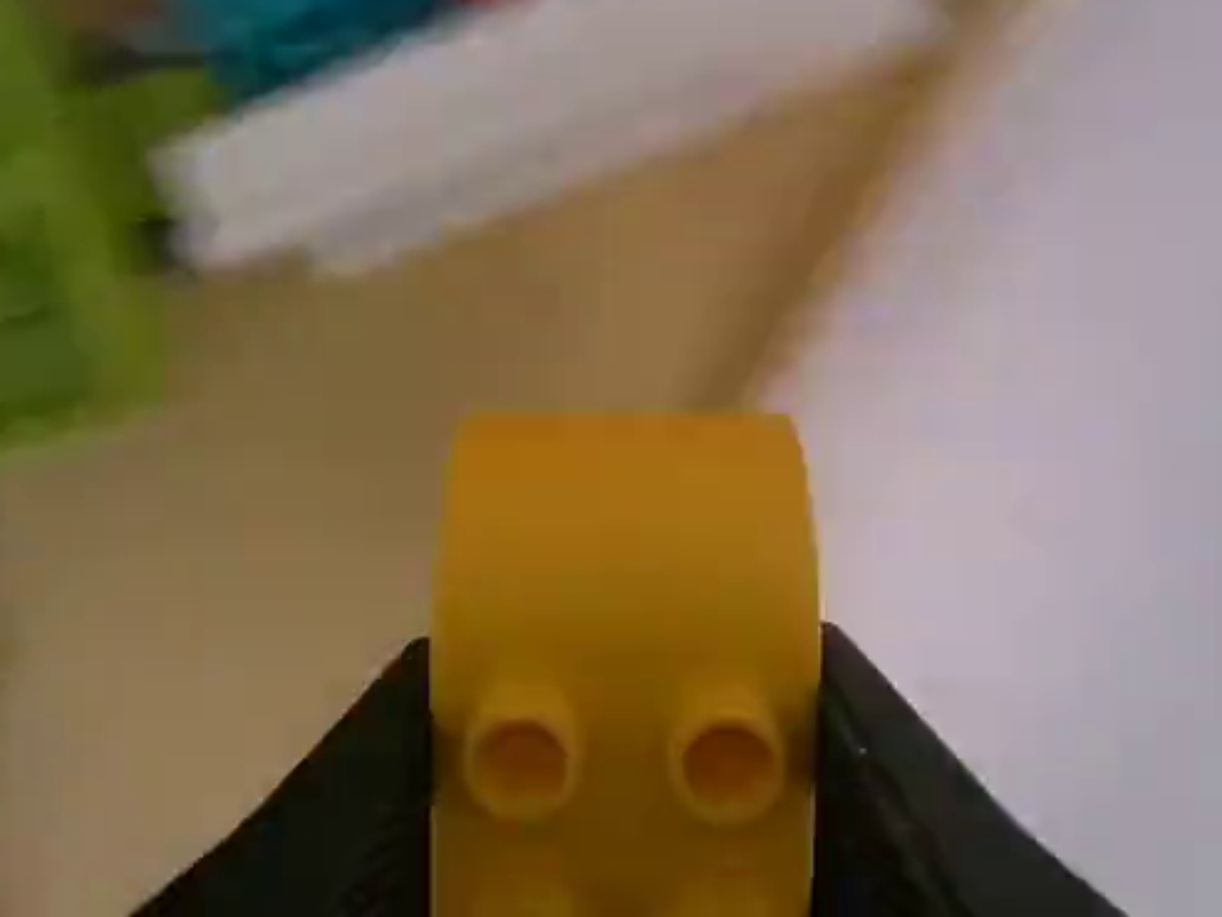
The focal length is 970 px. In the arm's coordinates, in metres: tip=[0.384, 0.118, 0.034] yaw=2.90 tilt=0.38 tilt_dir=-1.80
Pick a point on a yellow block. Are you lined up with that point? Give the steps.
Yellow block: pixel (625, 558)
Spot straight below the gripper: (625, 682)
Error right in the image ≈ 0.000 m
Error up in the image ≈ 0.016 m
Image right, in the arm's axes = (cos(yaw), sin(yaw)) = (cos(2.90), sin(2.90)) = (-0.971, 0.239)
Image up, in the arm's axes = (-sin(yaw), cos(yaw)) = (-0.239, -0.971)
Move = error right * image right + error up * image up = 0.000 * (-0.971, 0.239) + 0.016 * (-0.239, -0.971) = (-0.004, -0.016) m
Target = tip + move = (0.384, 0.118) + (-0.004, -0.016) = (0.380, 0.102) m
Distance to move = sqrt((-0.004)^2 + (-0.016)^2) = 0.016 m
Lined up (within 0.02 m)? 0.016 < 0.02, so yes
